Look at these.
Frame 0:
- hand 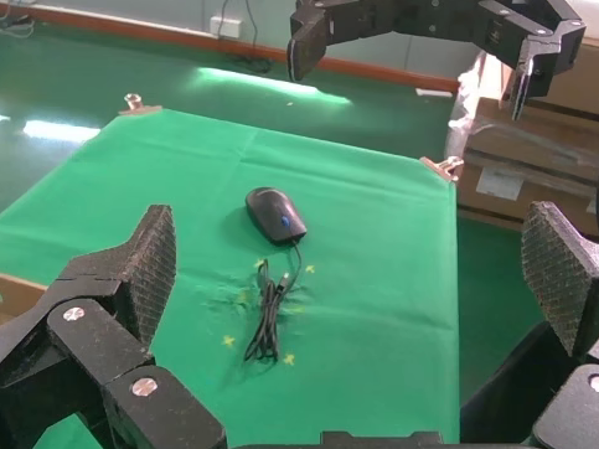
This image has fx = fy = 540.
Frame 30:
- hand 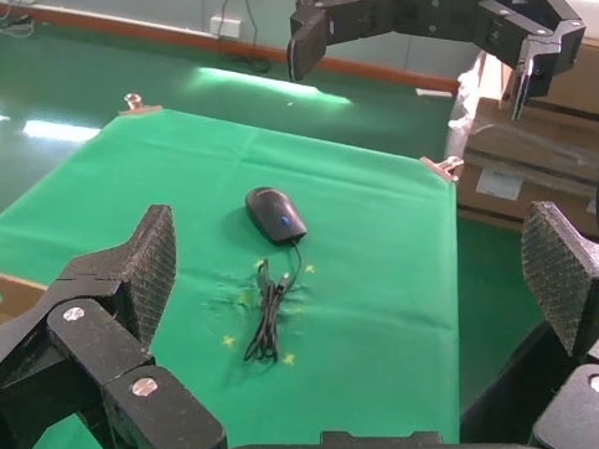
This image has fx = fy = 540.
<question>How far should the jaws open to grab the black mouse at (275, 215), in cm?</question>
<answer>6.0</answer>
